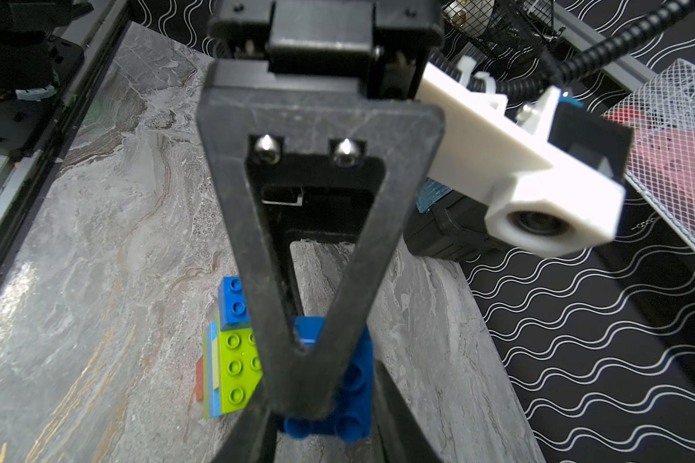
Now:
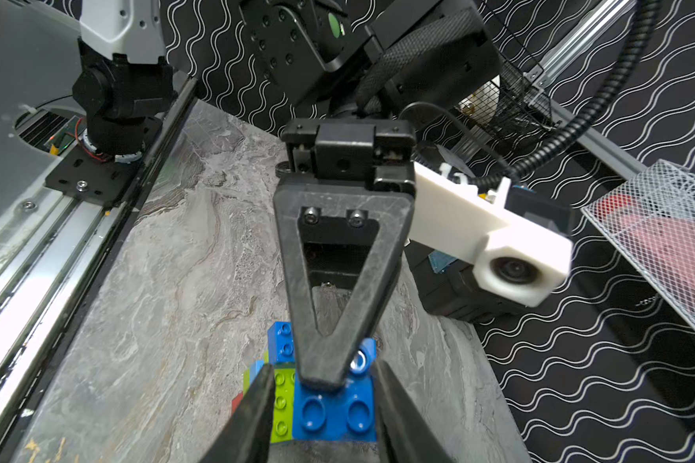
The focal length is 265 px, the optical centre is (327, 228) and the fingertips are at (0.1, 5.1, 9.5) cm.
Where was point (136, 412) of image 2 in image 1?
[78, 389]
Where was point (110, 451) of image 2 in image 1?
[47, 434]
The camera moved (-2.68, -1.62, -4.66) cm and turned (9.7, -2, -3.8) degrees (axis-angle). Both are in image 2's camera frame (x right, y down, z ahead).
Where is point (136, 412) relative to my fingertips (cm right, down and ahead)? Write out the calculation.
Same point in image 1: (78, 389)
Lens distortion: small
With the camera's turn undone = (78, 389) rotated by (-9.7, 2, 3.8) degrees = (54, 432)
Parallax in x = 54 - 136 = -82 px
Pixels from centre = 54 - 327 = -273 px
Depth = (focal length * move right - pixels from centre * move ahead) / parallax = (265 * (-2.68) - (-273) * (-4.66)) / (-82) = (-710.2 - 1272.18) / (-82) = -1982.38 / (-82) = 24.2 cm
Right of the camera ≈ -17.4 cm
Down from the camera ≈ 15.8 cm
From the fingertips = (right, down, depth) - fingertips = (-17.4, 15.8, 24.2) - (0.1, 5.1, 9.5) = (-17.5, 10.7, 14.7) cm
If I closed now, would that point be between the fingertips? no
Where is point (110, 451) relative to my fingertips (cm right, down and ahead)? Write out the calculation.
Same point in image 1: (47, 434)
Lens distortion: small
With the camera's turn undone = (47, 434) rotated by (-9.7, 2, 3.8) degrees = (9, 484)
Parallax in x = 9 - 110 = -101 px
Pixels from centre = 9 - 327 = -318 px
Depth = (focal length * move right - pixels from centre * move ahead) / parallax = (265 * (-2.68) - (-318) * (-4.66)) / (-101) = (-710.2 - 1481.88) / (-101) = -2192.08 / (-101) = 21.7 cm
Right of the camera ≈ -17.7 cm
Down from the camera ≈ 17.1 cm
From the fingertips = (right, down, depth) - fingertips = (-17.7, 17.1, 21.7) - (0.1, 5.1, 9.5) = (-17.8, 12.0, 12.2) cm
If I closed now, would that point be between the fingertips? no
